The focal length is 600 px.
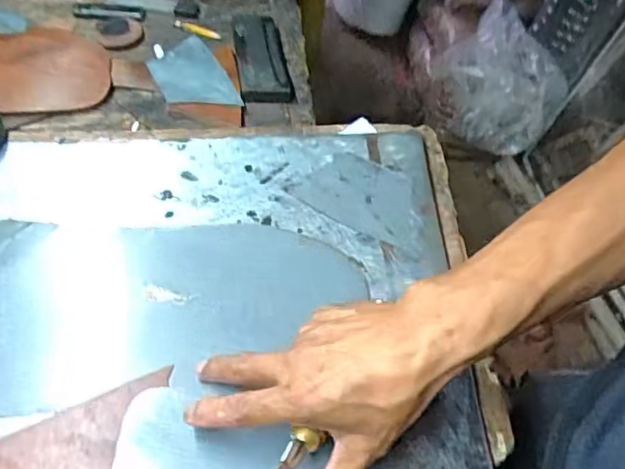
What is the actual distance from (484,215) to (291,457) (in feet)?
5.401

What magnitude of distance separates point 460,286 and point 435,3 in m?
1.919

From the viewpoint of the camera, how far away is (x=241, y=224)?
506 mm

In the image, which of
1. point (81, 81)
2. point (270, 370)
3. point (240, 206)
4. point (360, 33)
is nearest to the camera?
point (270, 370)

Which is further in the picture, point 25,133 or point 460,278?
point 25,133

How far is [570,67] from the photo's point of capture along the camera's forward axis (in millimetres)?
1655

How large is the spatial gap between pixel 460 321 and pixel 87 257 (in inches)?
11.97

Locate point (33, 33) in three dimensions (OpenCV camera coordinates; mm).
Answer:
(-298, -215, 642)

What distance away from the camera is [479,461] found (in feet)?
1.309

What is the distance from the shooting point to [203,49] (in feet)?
2.204

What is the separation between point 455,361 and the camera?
336 mm

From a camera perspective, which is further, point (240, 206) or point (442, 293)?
point (240, 206)

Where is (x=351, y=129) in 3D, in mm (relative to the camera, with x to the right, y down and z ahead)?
(37, -100, 571)

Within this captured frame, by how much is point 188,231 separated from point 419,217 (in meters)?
0.194

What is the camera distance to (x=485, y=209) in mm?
1891

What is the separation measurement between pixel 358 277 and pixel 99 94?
341 millimetres

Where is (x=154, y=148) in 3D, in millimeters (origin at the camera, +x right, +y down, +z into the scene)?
(-145, -80, 555)

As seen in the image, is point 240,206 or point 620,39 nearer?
point 240,206

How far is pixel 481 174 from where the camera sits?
72.01 inches

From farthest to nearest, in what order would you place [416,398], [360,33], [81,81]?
[360,33], [81,81], [416,398]

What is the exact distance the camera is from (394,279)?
0.480 meters

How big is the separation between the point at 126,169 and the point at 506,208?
156.8cm

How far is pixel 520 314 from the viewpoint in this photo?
0.337m
